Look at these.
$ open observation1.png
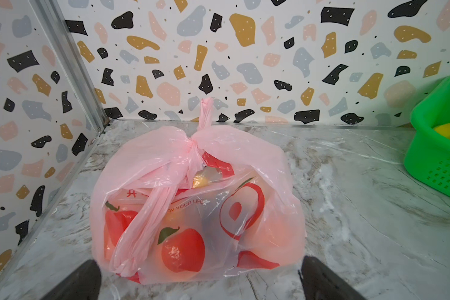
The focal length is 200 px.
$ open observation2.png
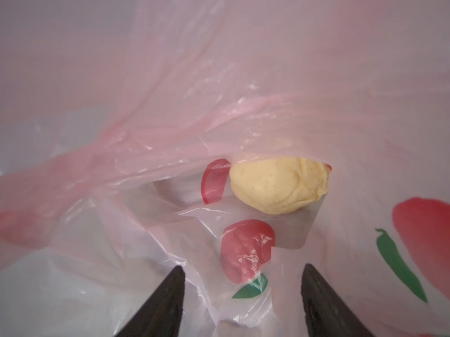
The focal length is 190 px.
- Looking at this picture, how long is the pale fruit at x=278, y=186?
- 8.6 cm
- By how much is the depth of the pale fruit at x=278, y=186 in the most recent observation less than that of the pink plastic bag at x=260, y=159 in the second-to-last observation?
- 6.3 cm
